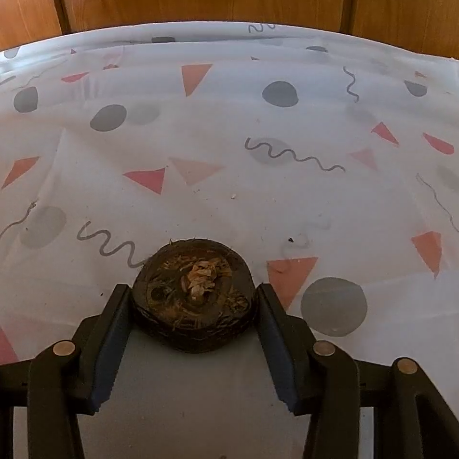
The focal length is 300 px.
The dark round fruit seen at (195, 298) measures 4.6 centimetres across.
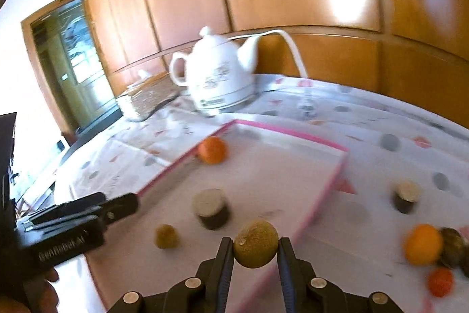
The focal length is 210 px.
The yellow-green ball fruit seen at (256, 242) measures 2.7 centimetres across.
